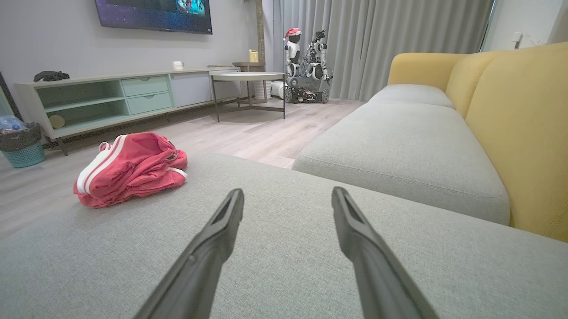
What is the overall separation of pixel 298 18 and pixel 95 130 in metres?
3.343

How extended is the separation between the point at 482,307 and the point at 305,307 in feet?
0.570

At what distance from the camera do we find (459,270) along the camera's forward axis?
0.798 ft

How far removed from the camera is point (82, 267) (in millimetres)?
268

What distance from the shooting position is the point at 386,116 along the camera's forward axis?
37.64 inches

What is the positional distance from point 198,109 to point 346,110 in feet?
6.459

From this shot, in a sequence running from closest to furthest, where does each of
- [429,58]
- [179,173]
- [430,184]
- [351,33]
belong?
[179,173] → [430,184] → [429,58] → [351,33]

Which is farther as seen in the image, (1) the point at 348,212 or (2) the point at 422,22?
(2) the point at 422,22

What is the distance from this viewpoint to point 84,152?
160.1cm

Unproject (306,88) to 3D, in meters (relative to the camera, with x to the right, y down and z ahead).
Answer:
(0.349, -1.356, 3.325)

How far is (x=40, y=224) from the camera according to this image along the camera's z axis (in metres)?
0.348

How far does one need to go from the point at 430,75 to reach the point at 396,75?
0.343 m

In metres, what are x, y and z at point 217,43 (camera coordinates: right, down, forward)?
(-0.881, -1.789, 2.868)

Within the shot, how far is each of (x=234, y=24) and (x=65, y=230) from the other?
354.3 centimetres

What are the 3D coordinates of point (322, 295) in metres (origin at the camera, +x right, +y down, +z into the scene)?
(0.040, 0.121, 0.221)

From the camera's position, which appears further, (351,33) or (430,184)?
(351,33)

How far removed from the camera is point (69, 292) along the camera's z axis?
0.240 m

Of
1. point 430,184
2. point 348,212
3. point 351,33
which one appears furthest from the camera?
point 351,33

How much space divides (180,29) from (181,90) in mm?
726

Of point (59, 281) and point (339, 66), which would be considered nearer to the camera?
point (59, 281)

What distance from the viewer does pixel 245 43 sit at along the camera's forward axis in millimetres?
3298

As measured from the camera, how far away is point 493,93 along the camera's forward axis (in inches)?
33.89

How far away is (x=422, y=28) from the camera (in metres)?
2.828
